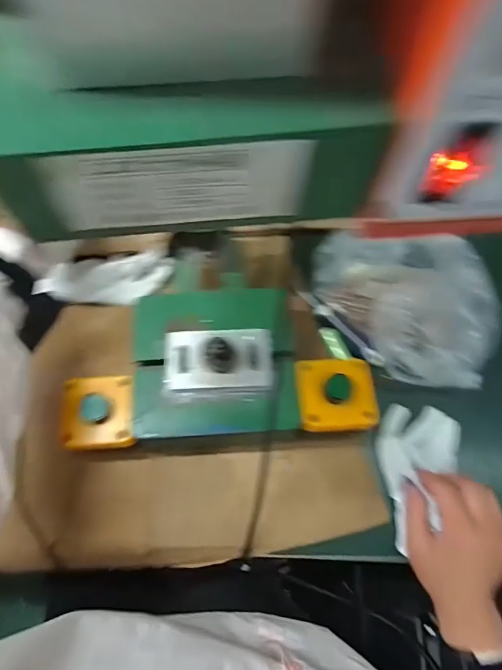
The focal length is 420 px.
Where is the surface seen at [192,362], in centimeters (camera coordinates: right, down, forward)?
(-5.8, 2.9, 40.1)

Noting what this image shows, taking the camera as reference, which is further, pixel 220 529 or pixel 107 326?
pixel 107 326

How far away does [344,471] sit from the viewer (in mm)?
430

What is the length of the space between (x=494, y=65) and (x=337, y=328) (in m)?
0.383

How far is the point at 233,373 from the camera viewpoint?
16.13 inches

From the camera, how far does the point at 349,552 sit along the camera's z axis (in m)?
0.402

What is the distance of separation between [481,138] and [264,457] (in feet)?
0.968

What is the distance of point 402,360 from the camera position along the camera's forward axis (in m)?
0.464

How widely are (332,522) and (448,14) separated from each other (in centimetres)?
40.7

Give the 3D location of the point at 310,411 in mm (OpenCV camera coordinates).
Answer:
(56, 75, 399)

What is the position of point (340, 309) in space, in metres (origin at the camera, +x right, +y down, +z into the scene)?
(0.102, -0.026, 0.492)

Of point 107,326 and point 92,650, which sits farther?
point 107,326

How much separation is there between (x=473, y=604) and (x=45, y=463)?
0.412 meters

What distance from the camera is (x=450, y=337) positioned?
0.488m

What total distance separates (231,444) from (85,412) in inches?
5.99

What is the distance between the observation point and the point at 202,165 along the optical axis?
119mm

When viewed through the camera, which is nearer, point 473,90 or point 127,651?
point 473,90

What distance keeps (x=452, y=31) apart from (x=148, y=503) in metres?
0.419

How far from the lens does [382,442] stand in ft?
1.436

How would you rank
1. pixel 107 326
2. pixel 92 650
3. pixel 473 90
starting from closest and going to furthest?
1. pixel 473 90
2. pixel 92 650
3. pixel 107 326

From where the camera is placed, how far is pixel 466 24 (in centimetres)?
10.2

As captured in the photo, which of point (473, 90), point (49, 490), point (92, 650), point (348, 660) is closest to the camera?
point (473, 90)

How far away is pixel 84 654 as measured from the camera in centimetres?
22.4
